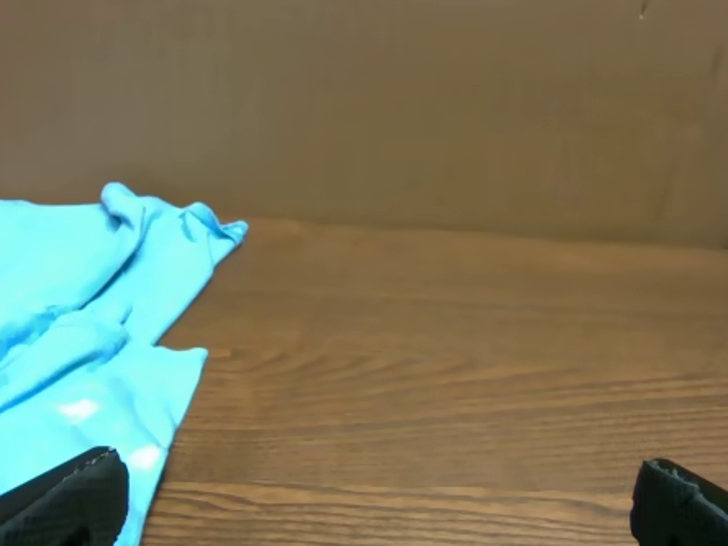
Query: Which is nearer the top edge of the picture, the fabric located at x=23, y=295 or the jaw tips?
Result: The fabric located at x=23, y=295.
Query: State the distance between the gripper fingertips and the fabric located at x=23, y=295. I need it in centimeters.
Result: Approximately 41.8 centimetres.
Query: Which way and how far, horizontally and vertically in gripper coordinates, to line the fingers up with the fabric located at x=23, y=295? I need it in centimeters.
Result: Left 27.8 centimetres, down 11.1 centimetres.
